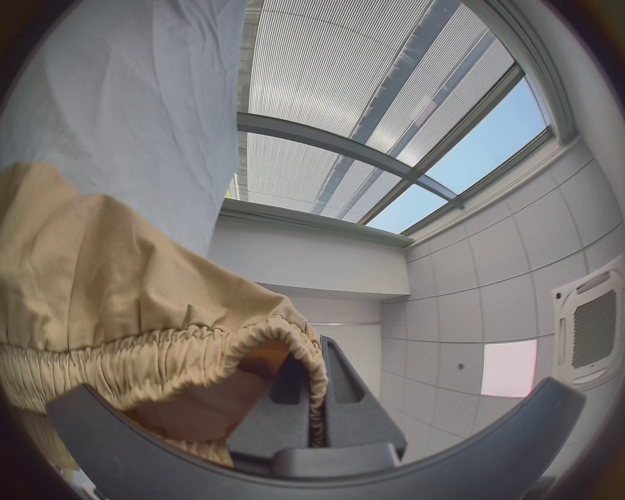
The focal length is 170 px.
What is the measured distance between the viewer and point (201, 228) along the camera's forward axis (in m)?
0.832

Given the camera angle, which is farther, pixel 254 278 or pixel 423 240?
pixel 423 240

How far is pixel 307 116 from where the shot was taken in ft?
3.456

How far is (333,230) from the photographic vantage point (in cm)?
218.6

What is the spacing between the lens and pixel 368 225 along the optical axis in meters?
2.377

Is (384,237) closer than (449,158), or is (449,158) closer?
(449,158)

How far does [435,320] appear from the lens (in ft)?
6.093

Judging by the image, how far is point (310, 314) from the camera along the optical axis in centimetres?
248.6

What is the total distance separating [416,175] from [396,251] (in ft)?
4.654

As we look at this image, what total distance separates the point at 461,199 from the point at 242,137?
8.416ft

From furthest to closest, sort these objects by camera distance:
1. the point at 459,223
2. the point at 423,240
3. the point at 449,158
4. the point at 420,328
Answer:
the point at 423,240 → the point at 420,328 → the point at 459,223 → the point at 449,158

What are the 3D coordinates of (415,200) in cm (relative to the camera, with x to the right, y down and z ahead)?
(129.9, -62.6, 187.1)

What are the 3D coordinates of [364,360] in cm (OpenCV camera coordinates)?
(90.6, 191.6, 255.5)

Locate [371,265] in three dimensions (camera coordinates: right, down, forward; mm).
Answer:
(839, 217, 2315)

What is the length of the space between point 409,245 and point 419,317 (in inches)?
45.82

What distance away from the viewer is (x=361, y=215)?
2196 mm

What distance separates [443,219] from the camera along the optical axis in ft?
6.481

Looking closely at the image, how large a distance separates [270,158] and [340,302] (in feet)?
7.547

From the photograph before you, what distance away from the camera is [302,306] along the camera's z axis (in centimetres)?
248.4

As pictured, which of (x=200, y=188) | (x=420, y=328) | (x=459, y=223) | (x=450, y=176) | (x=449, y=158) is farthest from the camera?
(x=420, y=328)

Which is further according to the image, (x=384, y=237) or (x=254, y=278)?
(x=384, y=237)

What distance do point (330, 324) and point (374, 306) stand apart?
2.985 ft

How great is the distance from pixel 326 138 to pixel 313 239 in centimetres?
122.2
